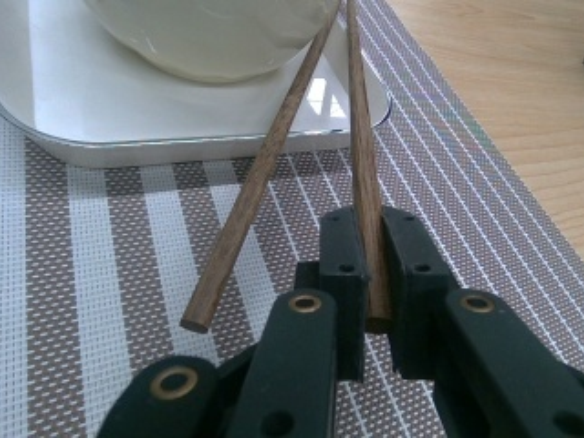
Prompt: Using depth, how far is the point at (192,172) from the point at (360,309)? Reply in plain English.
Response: The real-world distance between the point at (192,172) and the point at (360,309) is approximately 9.9 cm.

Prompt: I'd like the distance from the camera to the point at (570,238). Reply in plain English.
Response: The distance between the lens and the point at (570,238) is 18.9 cm.

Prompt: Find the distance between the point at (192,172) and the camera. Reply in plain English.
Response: The depth of the point at (192,172) is 15.4 cm.

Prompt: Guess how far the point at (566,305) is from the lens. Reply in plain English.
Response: In camera coordinates, the point at (566,305) has a depth of 16.1 cm.

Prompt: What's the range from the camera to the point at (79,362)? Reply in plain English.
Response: From the viewpoint of this photo, the point at (79,362) is 10.9 cm away.

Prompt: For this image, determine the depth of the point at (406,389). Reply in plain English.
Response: In camera coordinates, the point at (406,389) has a depth of 12.3 cm.

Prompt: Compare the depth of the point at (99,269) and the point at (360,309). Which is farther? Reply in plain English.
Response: Between the point at (99,269) and the point at (360,309), the more distant from the lens is the point at (99,269).

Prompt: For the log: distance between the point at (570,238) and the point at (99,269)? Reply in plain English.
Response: Measured in 3D, the distance from the point at (570,238) to the point at (99,269) is 20.9 cm.

